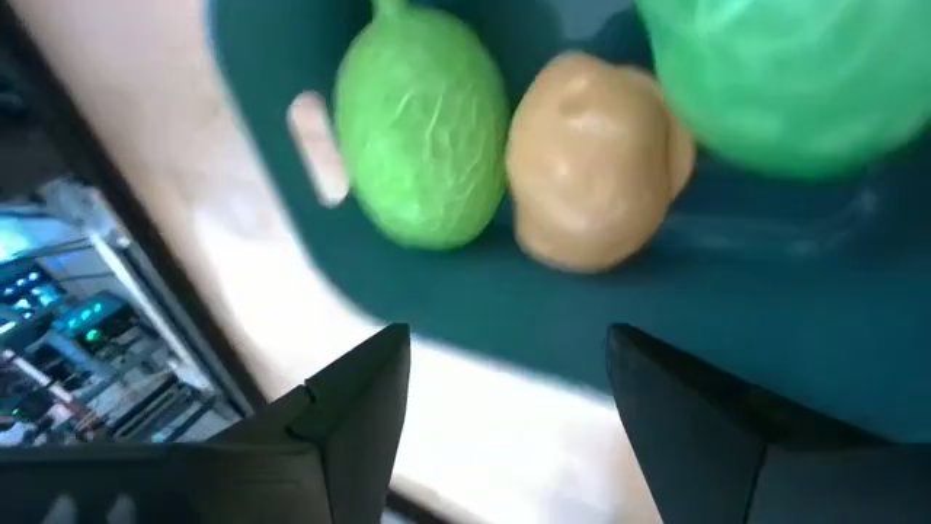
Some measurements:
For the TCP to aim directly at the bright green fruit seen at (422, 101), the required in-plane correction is 2 cm left and 5 cm up.
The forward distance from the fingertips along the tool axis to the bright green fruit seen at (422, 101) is 2 cm.
